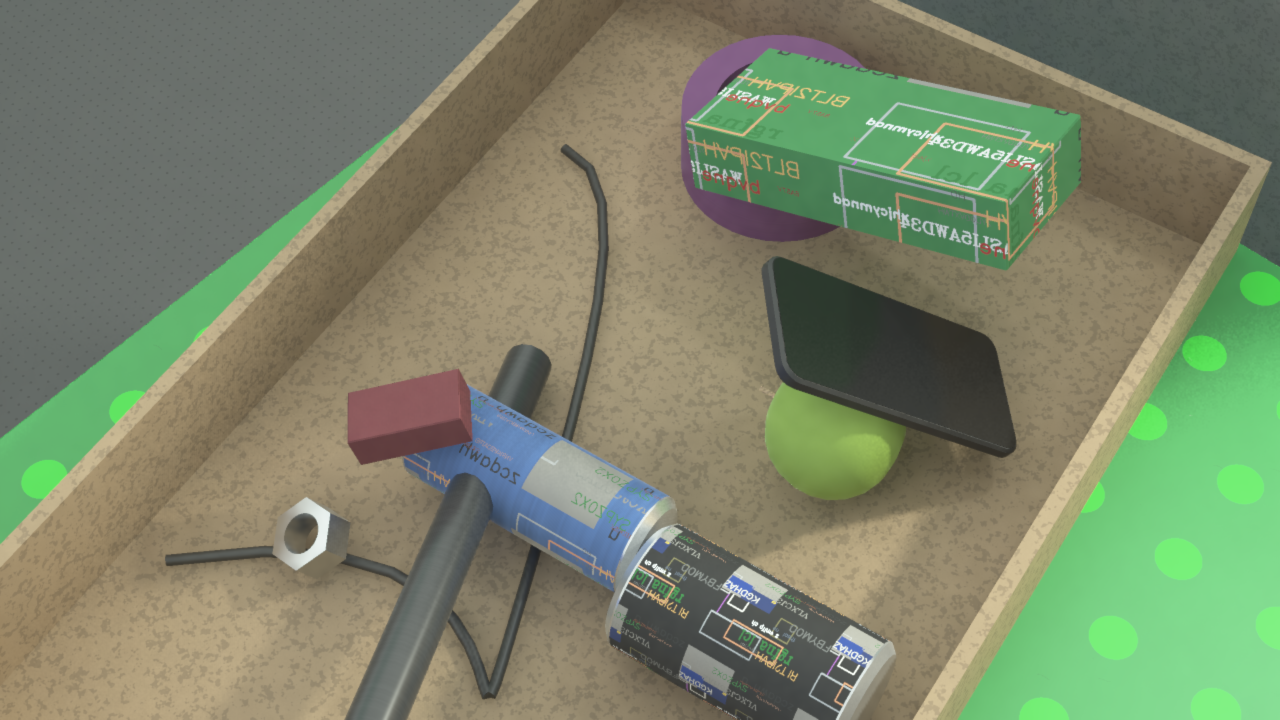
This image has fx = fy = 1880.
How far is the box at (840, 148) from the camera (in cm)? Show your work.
Real span ~ 19.5 cm
Endpoints: (693, 117), (1066, 197)
Apparent span = sqrt((1066 - 693)**2 + (197 - 117)**2) = 381 px
Depth = focal length * real span / apparent span = 1880 * 19.5 / 381 = 96.2 cm
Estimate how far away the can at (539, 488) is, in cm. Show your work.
Real span ~ 5.1 cm
Endpoints: (514, 533), (567, 440)
Apparent span = sqrt((567 - 514)**2 + (533 - 440)**2) = 107 px
Depth = focal length * real span / apparent span = 1880 * 5.1 / 107 = 89.6 cm
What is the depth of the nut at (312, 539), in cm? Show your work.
Real span ~ 4.0 cm
Endpoints: (279, 517), (343, 560)
Apparent span = sqrt((343 - 279)**2 + (560 - 517)**2) = 77 px
Depth = focal length * real span / apparent span = 1880 * 4.0 / 77 = 97.7 cm
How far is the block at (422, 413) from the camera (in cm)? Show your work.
Real span ~ 6.0 cm
Endpoints: (348, 430), (470, 403)
Apparent span = sqrt((470 - 348)**2 + (430 - 403)**2) = 125 px
Depth = focal length * real span / apparent span = 1880 * 6.0 / 125 = 90.2 cm
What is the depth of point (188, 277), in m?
2.081
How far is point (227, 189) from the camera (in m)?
2.153
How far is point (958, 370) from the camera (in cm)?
94.4
